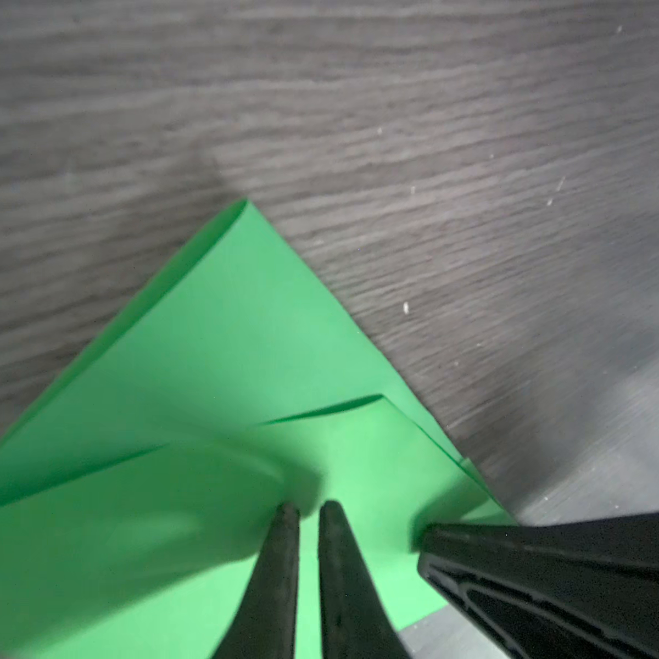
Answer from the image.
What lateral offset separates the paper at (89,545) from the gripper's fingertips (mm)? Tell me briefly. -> Looks like 43 millimetres to the left.
